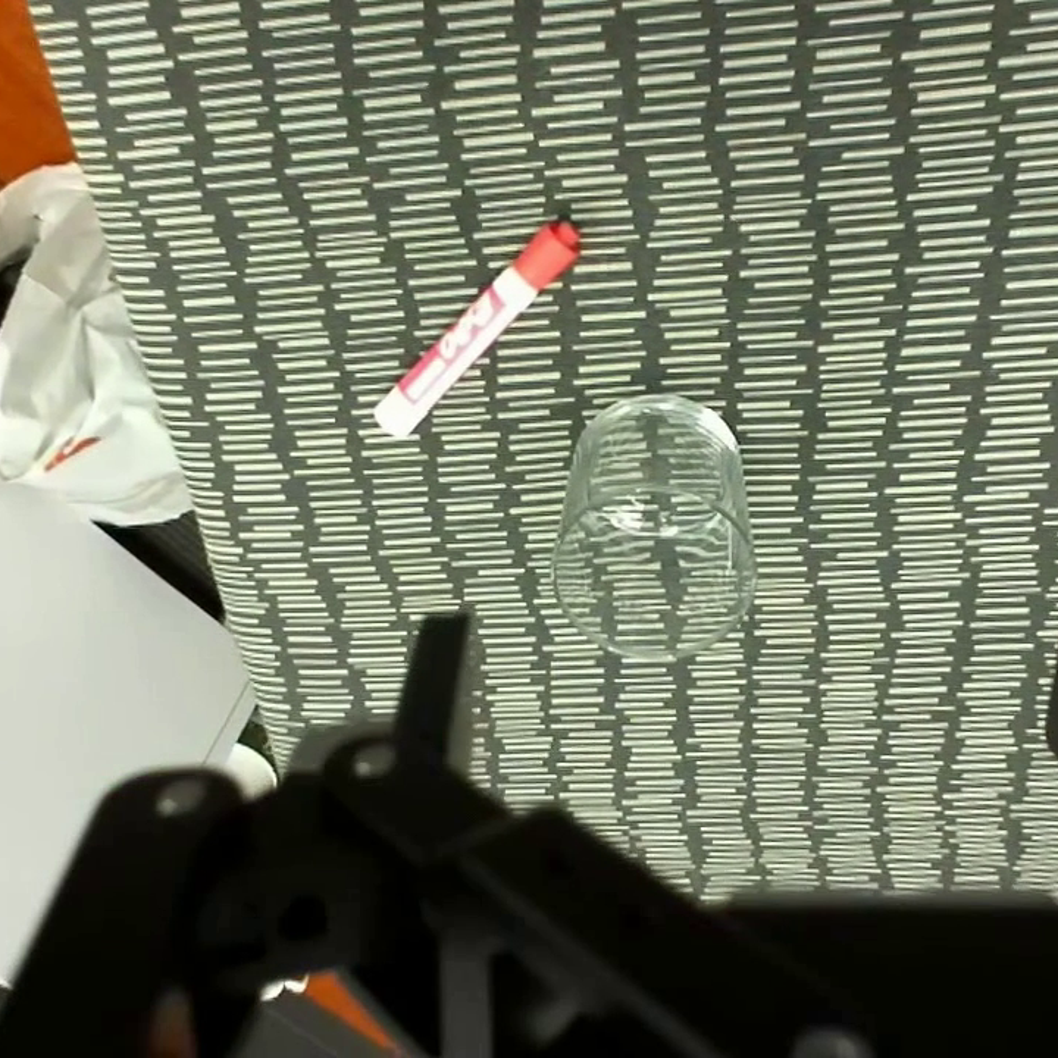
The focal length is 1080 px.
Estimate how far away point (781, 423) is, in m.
0.482
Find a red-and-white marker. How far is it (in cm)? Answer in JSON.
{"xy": [478, 329], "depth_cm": 45.1}
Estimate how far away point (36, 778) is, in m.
0.951
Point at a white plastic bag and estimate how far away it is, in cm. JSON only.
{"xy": [47, 369], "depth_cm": 86.9}
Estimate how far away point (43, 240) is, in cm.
88.1
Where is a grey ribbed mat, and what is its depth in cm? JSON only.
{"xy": [930, 294], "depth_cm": 44.6}
